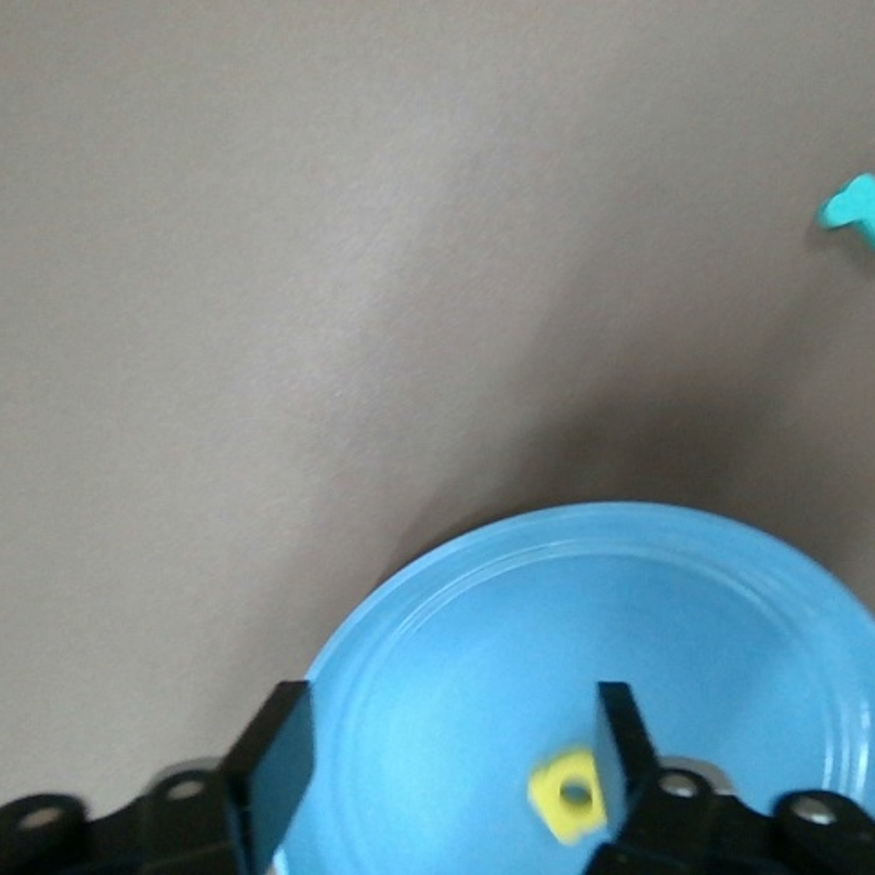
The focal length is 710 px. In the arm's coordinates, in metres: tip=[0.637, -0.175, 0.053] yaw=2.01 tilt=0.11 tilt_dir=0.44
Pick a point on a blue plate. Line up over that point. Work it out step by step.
Blue plate: pixel (458, 679)
Where the gripper would land: (463, 617)
Offset right in the image ≈ -0.003 m
Offset up in the image ≈ -0.022 m
Image right, in the arm's axes = (cos(yaw), sin(yaw)) = (cos(2.01), sin(2.01)) = (-0.425, 0.905)
Image up, in the arm's axes = (-sin(yaw), cos(yaw)) = (-0.905, -0.425)
Move = offset right · image right + offset up · image up = -0.003 · (-0.425, 0.905) + (-0.022) · (-0.905, -0.425) = (0.021, 0.007) m
Target = tip + move = (0.637, -0.175) + (0.021, 0.007) = (0.658, -0.168) m
Length of the move = √(0.021² + 0.007²) = 0.022 m
Already lined up (within 0.02 m)? 0.022 ≥ 0.02, so no
